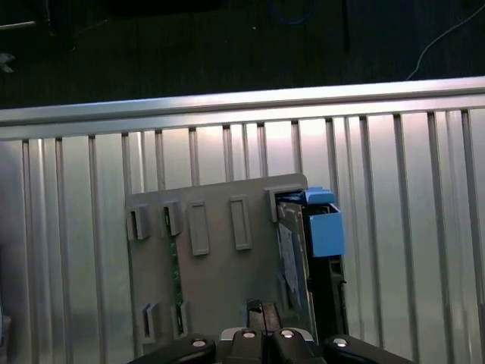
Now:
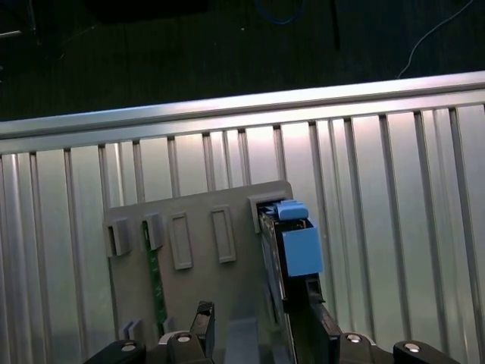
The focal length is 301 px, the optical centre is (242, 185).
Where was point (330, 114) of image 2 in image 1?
[347, 111]
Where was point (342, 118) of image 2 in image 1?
[357, 116]
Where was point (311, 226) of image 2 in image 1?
[335, 211]
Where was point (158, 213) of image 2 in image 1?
[178, 200]
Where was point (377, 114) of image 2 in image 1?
[392, 114]
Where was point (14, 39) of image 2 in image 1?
[27, 30]
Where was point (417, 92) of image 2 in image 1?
[431, 93]
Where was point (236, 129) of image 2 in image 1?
[255, 122]
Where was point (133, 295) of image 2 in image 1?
[151, 279]
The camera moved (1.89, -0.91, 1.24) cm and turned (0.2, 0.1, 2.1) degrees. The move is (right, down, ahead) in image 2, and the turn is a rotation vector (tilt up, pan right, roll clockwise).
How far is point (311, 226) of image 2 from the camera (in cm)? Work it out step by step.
In image 1: (335, 211)
Lens distortion: small
Corrected for the turn = (335, 211) rotated by (-0.2, -0.1, -2.1) degrees = (335, 209)
Shift in x = 335 − 311 = 24 px
Pixels from centre = 335 − 242 = 93 px
Depth = (focal length × move right − pixels from centre × move ahead) / shift = (301 × 1.89 − 93 × 1.24) / 24 = (568.89 − 115.32) / 24 = 453.57 / 24 = 18.9 cm
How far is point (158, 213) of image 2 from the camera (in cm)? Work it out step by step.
In image 1: (178, 200)
Lens distortion: small
Corrected for the turn = (178, 200) rotated by (-0.2, -0.1, -2.1) degrees = (178, 203)
Shift in x = 178 − 158 = 20 px
Pixels from centre = 178 − 242 = -64 px
Depth = (focal length × move right − pixels from centre × move ahead) / shift = (301 × 1.89 − (-64) × 1.24) / 20 = (568.89 − (-79.36)) / 20 = 648.25 / 20 = 32.4 cm
